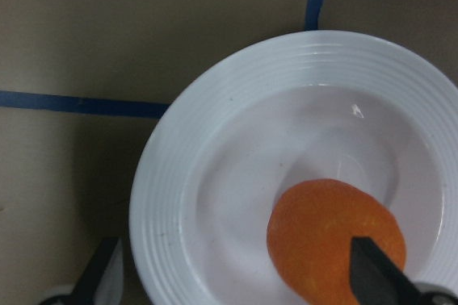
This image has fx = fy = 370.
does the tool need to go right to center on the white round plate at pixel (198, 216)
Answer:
Nope.
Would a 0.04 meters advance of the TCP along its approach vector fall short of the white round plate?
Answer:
Yep.
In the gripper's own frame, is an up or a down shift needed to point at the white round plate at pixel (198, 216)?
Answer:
Down.
